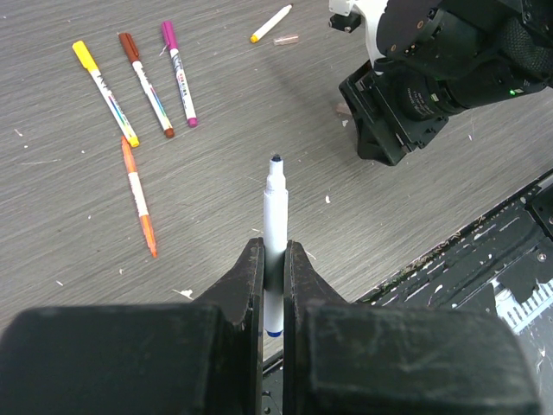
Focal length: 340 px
Say how much deeper the point at (495, 28) sits than the point at (314, 277). [metres] Leave out the unit. 0.098
Say how much deeper the point at (525, 242) sits than the point at (136, 291). [metres] Leave out the unit. 0.101
Say how much deeper the point at (180, 24) sits than the point at (269, 339). [metres] Leave out the unit. 0.068
Camera distance of the point at (114, 170) (metres)? Leave out the unit. 0.362
If you stretched a string from the point at (180, 24) straight to the point at (525, 242), how long would it be (metres)? Leave out the unit. 0.526
